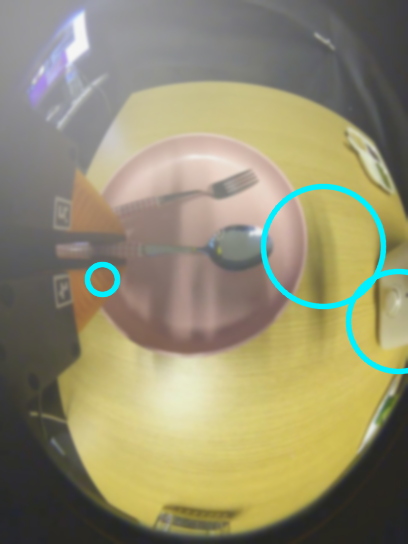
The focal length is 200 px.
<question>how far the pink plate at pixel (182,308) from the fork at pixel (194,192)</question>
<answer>11.3 cm.</answer>
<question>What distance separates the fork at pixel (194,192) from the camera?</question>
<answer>18.6 cm.</answer>
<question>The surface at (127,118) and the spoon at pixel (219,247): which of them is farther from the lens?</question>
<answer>The surface at (127,118).</answer>
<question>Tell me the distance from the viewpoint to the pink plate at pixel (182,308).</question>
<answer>16.0 cm.</answer>
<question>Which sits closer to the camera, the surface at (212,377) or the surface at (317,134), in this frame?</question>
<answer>The surface at (212,377).</answer>
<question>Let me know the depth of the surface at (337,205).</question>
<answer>19.0 cm.</answer>
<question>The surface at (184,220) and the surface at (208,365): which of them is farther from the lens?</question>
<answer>The surface at (184,220).</answer>
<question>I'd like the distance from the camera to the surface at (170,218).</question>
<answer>18.2 cm.</answer>
